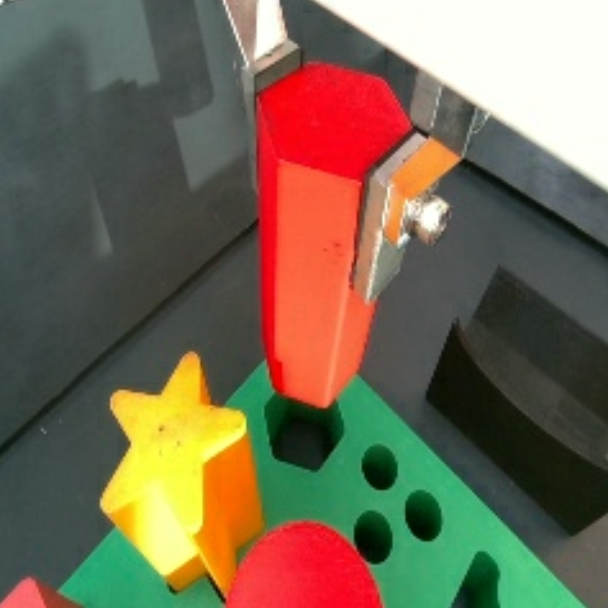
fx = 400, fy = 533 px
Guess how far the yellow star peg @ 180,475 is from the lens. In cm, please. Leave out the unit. 14.2
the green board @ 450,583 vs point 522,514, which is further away point 522,514
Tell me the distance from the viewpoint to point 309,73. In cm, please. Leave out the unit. 14.1
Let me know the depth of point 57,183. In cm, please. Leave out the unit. 31.2
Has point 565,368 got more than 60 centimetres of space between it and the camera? No
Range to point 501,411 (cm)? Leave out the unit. 27.3
